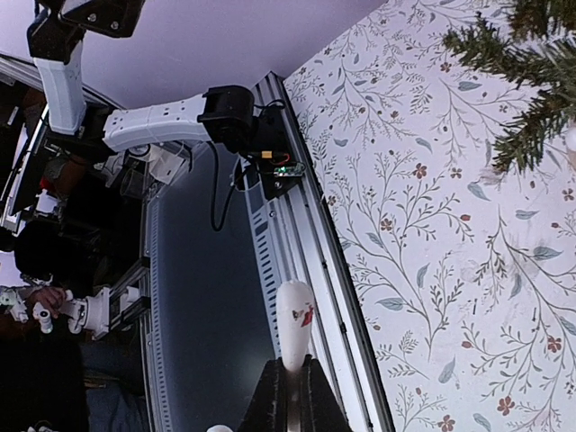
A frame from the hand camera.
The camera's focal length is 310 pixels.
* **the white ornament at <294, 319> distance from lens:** 8.4 centimetres.
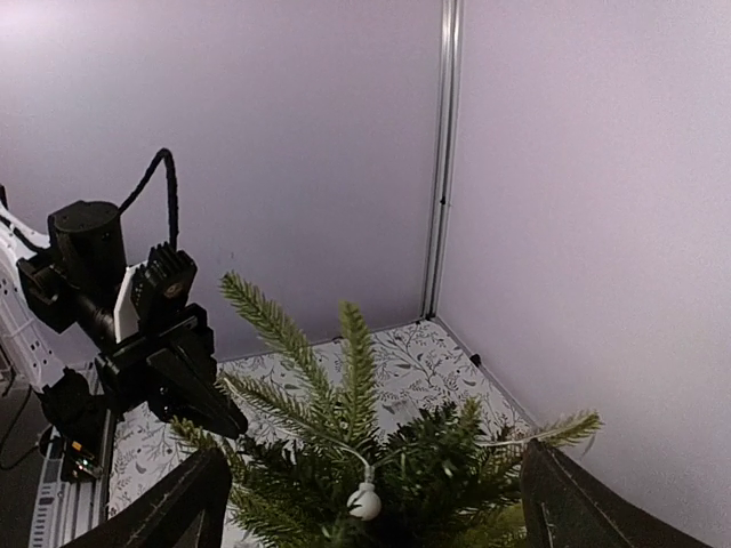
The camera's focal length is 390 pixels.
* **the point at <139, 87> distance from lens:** 52.3 centimetres.
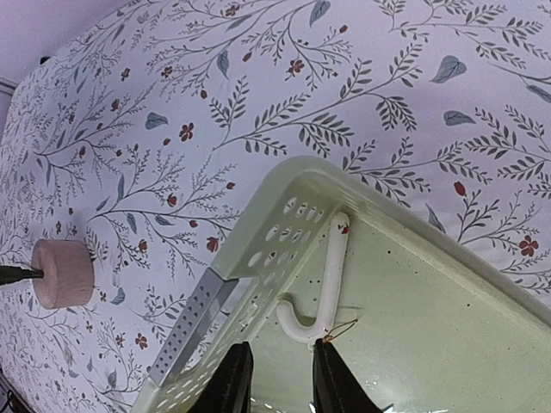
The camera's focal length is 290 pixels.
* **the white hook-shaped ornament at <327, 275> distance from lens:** 17.7 centimetres.
